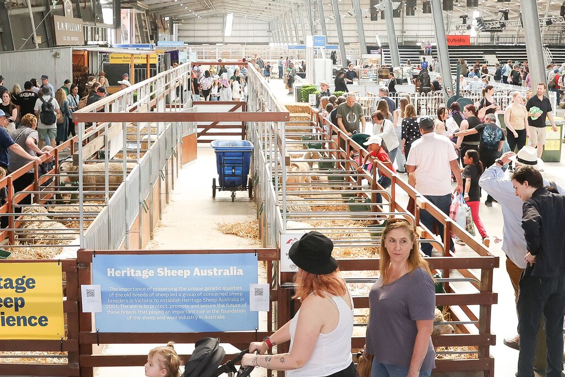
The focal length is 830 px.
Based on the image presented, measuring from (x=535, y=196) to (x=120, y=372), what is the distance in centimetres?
334

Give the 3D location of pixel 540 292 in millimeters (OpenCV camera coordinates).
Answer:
(1762, 709, 5814)

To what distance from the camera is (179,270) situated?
565 cm

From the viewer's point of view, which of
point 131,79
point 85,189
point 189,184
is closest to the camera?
point 85,189

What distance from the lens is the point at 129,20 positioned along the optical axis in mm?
47502

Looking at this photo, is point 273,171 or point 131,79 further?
point 131,79

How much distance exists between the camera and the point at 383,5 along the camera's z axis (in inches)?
1255

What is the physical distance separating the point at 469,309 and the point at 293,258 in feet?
12.4

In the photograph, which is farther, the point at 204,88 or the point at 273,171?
the point at 204,88

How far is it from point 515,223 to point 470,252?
415 cm

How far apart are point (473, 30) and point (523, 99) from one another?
5887 cm

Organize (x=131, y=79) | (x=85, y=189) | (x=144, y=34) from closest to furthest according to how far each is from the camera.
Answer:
(x=85, y=189)
(x=131, y=79)
(x=144, y=34)

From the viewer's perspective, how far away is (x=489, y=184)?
6730 millimetres

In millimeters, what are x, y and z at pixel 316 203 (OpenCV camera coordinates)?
(445, 193, 10993)

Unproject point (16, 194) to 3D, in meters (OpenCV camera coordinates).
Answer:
(-3.00, 0.07, 9.28)

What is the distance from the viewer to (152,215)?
485 inches

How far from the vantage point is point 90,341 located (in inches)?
225

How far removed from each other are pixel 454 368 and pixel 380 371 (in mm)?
1761

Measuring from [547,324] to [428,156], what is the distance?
3821 millimetres

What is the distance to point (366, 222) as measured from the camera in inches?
408

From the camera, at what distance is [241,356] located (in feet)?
13.9

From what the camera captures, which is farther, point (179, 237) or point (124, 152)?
point (179, 237)

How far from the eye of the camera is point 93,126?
14.0 m
